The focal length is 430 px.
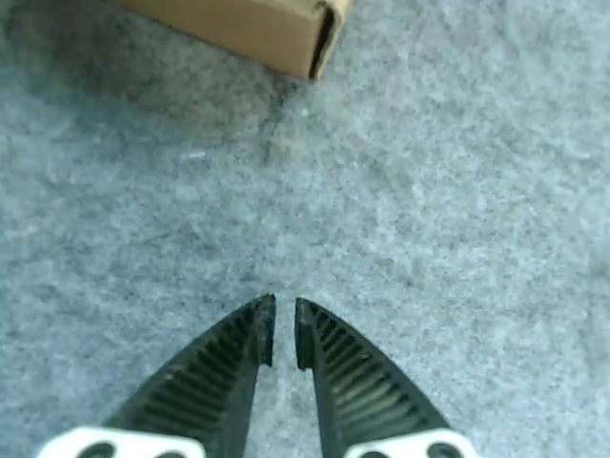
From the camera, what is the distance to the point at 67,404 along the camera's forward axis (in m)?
0.118

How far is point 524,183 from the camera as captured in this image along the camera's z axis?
13.9 centimetres

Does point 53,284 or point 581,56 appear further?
point 581,56

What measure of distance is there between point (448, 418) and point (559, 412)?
0.035m

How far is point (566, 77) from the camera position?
0.144 m

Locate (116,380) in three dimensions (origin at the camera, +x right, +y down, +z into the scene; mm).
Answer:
(-55, 42, 120)

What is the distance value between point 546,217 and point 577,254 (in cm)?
1.5

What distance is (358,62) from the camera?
137mm

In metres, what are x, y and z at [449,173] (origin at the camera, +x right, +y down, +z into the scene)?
(0.043, -0.018, 0.136)

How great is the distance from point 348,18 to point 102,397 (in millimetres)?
135

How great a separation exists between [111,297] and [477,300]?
0.356ft

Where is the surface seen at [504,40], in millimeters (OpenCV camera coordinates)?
(63, -63, 143)

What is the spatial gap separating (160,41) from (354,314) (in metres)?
0.101

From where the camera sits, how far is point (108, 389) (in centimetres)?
12.0

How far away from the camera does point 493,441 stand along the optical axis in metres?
0.131

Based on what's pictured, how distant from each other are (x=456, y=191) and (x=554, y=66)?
5.6 centimetres

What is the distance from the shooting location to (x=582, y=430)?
5.27 inches

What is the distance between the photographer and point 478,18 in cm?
14.3

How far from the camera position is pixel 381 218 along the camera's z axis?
132mm
